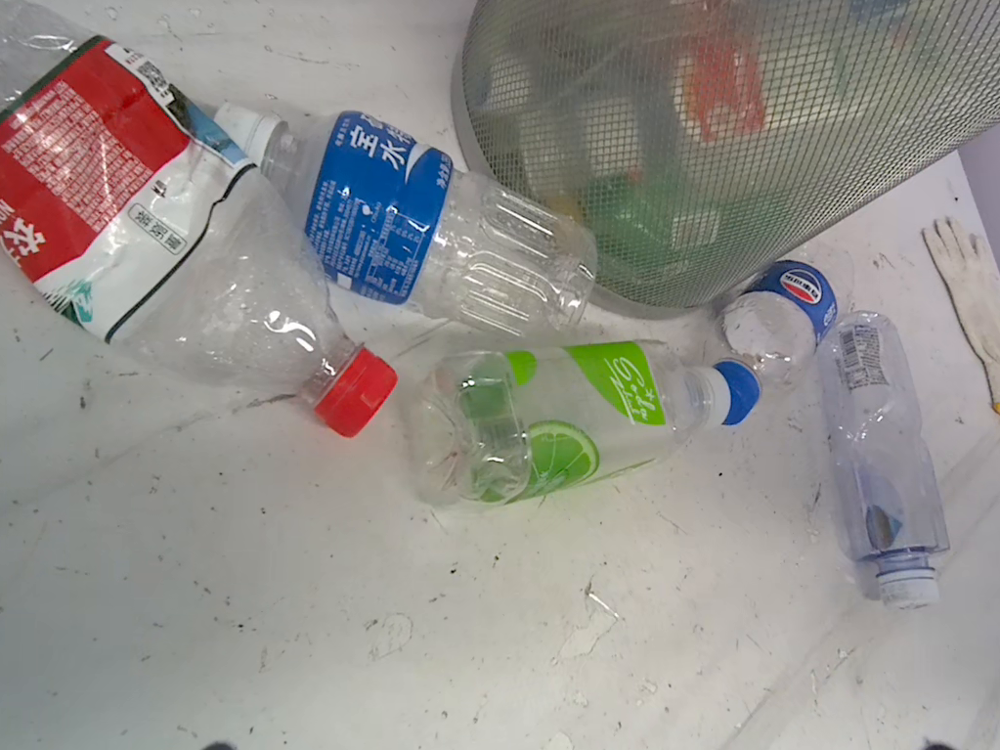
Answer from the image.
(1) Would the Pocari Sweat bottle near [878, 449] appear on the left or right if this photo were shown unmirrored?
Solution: Right
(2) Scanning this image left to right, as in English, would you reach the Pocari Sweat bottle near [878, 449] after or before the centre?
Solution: After
